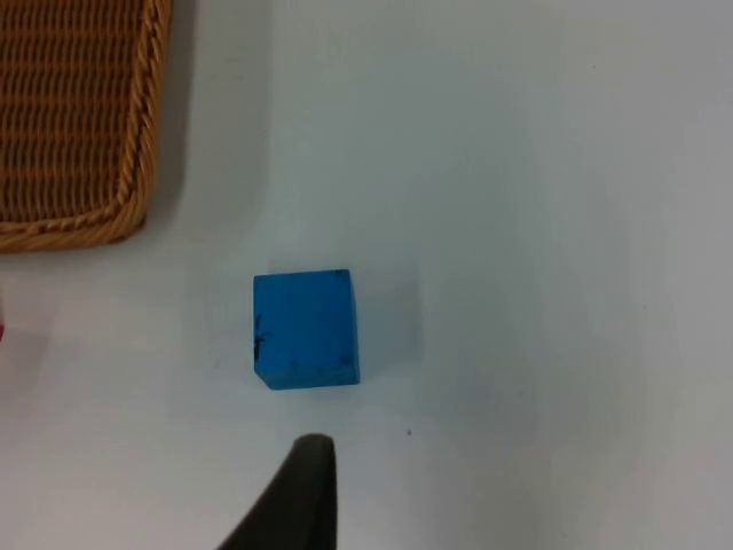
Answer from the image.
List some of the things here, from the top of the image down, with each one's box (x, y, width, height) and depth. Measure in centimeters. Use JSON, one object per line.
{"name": "brown wicker basket", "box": [0, 0, 172, 252], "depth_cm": 43.8}
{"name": "blue cube", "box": [253, 269, 107, 121], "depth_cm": 34.2}

